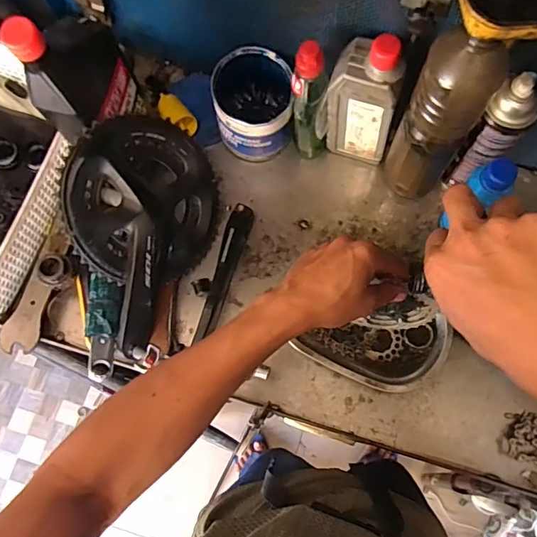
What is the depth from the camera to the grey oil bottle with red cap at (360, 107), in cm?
55.5
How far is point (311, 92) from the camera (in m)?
0.55
